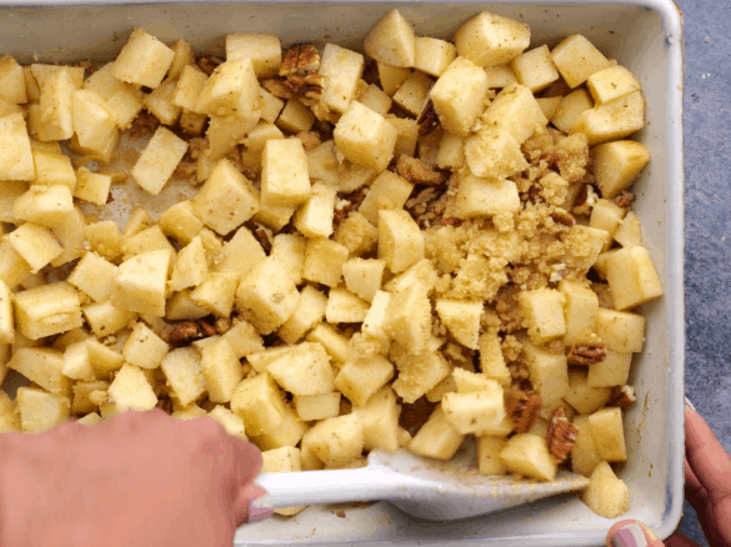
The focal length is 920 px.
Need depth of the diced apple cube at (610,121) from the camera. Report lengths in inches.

15.3

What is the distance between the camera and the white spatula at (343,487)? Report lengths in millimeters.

351

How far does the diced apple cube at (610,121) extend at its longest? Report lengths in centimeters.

2.9

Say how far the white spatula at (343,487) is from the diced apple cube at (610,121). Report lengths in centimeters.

18.9

